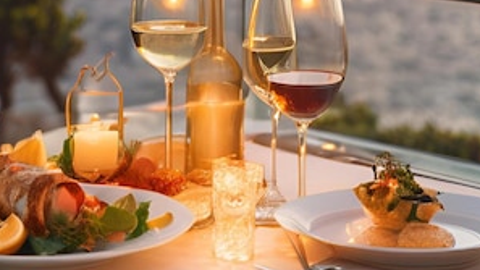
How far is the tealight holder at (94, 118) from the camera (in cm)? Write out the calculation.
Edges: (105, 55), (106, 180)
Physical size ≈ 16.4 cm
Apparent size = √((106 - 105)² + (180 - 55)²) = 125 px
Focal length ≈ 1410 px
Depth = focal length × physical size / apparent size = 1410 × 16.4 / 125 = 185.0 cm
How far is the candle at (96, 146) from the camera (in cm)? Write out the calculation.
Edges: (90, 119), (90, 181)
Physical size ≈ 8.1 cm
Apparent size = 181 - 119 = 62 px
Depth = focal length × physical size / apparent size = 1410 × 8.1 / 62 = 184.2 cm
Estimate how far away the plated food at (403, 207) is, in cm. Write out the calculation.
Edges: (356, 234), (451, 234)
Physical size ≈ 11.0 cm
Apparent size = 451 - 356 = 95 px
Depth = focal length × physical size / apparent size = 1410 × 11.0 / 95 = 163.3 cm
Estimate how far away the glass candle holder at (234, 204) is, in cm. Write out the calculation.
Edges: (240, 159), (232, 263)
Physical size ≈ 11.7 cm
Apparent size = √((240 - 232)² + (263 - 159)²) = 104 px
Depth = focal length × physical size / apparent size = 1410 × 11.7 / 104 = 158.6 cm
